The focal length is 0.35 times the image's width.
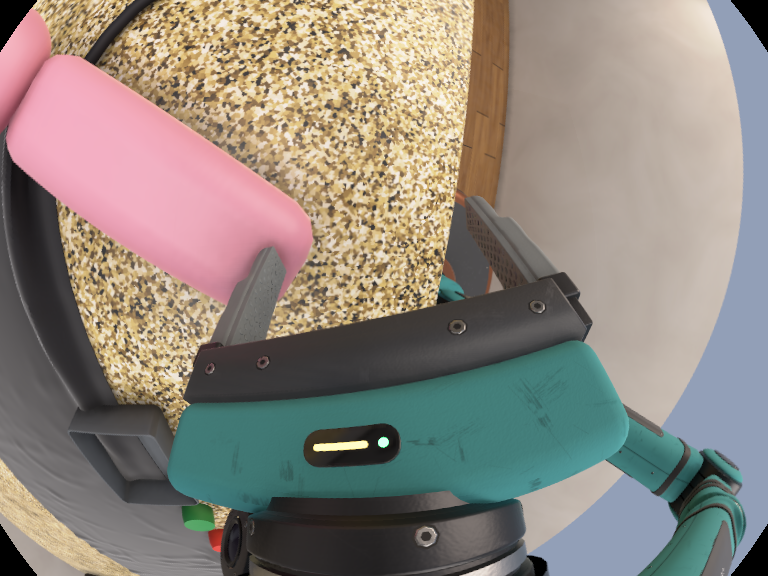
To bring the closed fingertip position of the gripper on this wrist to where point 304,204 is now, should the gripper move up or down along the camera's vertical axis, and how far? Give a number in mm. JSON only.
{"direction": "up", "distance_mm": 45}

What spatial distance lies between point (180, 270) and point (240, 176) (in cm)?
6.8

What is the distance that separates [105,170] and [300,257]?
14.3 cm

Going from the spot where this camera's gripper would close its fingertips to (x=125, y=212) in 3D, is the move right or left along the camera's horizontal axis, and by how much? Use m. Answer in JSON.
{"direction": "left", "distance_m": 0.139}

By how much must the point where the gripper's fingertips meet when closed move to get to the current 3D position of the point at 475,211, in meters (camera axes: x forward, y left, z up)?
(-0.026, -0.053, 0.008)

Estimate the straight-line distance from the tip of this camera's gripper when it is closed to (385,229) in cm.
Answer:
13.1

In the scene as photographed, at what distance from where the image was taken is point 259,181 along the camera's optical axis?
15.0cm

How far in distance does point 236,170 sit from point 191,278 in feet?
0.237

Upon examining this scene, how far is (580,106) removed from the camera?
0.789m

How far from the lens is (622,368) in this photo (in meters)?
0.754

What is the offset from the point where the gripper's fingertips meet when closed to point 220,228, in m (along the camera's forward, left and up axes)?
(-0.015, 0.086, 0.004)

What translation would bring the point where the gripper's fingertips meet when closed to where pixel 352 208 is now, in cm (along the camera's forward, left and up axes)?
(10.2, 2.2, 4.6)

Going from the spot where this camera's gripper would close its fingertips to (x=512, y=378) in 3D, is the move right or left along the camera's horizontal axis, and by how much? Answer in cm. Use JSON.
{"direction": "right", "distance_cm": 3.3}

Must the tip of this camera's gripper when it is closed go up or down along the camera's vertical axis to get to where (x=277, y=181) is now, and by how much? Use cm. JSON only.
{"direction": "up", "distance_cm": 6.2}

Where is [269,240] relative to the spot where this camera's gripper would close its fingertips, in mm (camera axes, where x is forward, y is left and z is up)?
(2, 60, -1)

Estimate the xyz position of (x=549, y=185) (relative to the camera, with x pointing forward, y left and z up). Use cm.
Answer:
(102.7, -76.1, 47.1)

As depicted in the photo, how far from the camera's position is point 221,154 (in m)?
0.133

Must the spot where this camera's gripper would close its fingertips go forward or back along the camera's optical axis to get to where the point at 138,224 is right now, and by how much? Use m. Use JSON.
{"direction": "back", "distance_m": 0.042}

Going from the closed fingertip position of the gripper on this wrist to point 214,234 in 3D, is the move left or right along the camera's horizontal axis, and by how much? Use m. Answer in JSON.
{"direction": "left", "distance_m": 0.090}

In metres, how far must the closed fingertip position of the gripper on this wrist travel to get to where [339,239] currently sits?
0.114
